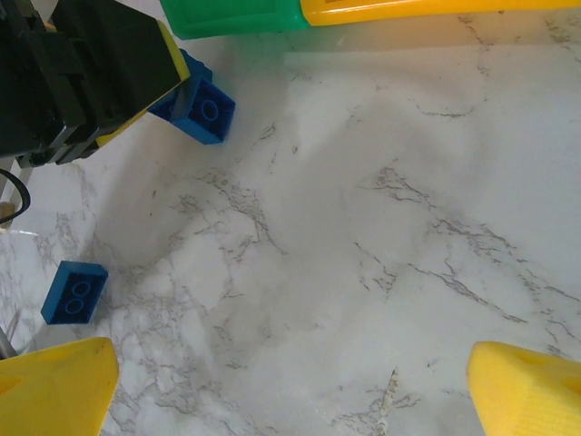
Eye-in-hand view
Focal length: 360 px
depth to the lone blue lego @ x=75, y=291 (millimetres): 286
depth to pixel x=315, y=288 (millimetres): 183
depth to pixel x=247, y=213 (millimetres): 220
